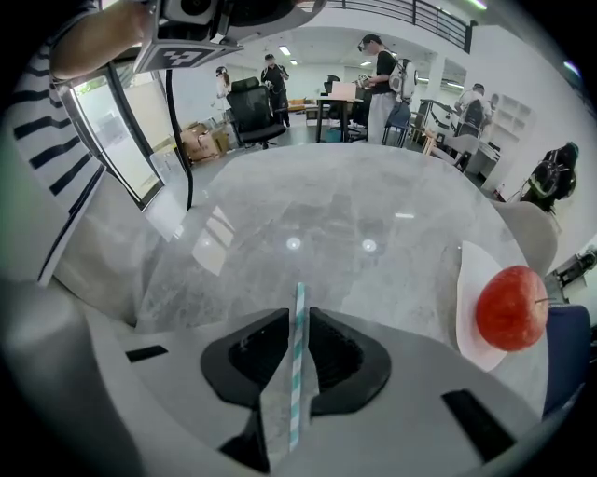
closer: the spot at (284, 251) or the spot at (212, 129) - the spot at (284, 251)
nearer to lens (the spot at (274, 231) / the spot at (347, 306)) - the spot at (347, 306)
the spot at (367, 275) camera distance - 126 mm
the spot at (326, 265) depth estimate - 136 mm
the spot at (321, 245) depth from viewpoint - 149 mm
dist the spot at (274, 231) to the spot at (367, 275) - 113 mm
